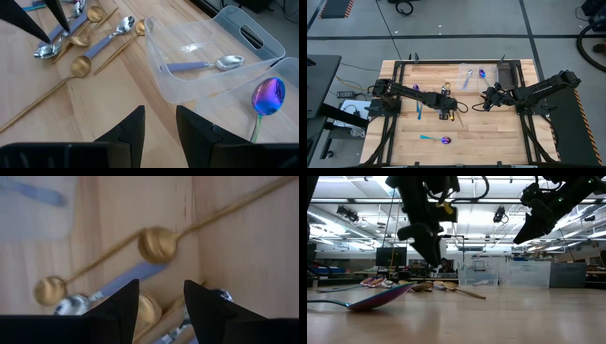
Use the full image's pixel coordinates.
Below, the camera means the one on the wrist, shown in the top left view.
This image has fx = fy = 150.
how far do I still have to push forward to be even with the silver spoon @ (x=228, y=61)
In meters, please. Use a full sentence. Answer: Depth-wise, along the approach, the silver spoon @ (x=228, y=61) lies in front of the fingers by 0.192m.
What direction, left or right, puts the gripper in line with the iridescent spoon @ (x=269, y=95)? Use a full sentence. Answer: Horizontally, the iridescent spoon @ (x=269, y=95) is offset from the gripper to the right.
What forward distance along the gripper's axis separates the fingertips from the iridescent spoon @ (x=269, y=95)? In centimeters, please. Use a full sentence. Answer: In the pointing direction, the distance still to close between the jaws and the iridescent spoon @ (x=269, y=95) is 11.4cm.
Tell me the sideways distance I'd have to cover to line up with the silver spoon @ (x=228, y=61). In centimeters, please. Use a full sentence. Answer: The side offset from the fingertips to the silver spoon @ (x=228, y=61) works out to 14.3cm to the right.
